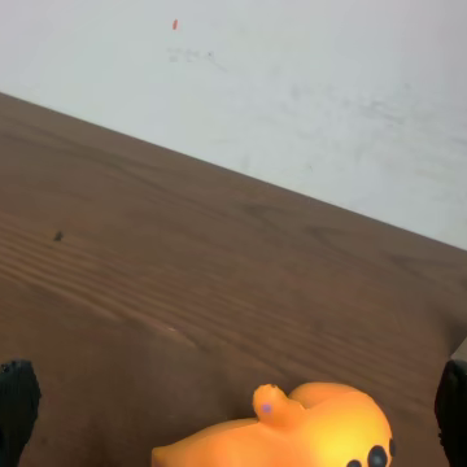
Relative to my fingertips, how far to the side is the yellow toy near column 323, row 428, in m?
0.047 metres right, more or less.

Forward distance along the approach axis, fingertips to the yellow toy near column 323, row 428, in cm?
Close to 7.6 centimetres.

